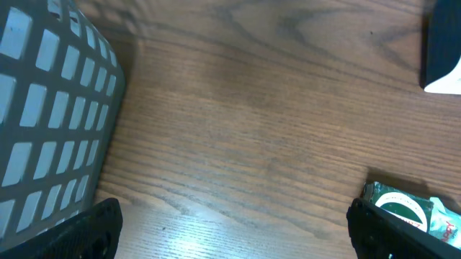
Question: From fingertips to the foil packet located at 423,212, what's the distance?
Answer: ~10 inches

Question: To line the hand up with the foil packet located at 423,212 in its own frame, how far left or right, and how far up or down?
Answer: 8 inches to the right / 4 inches down

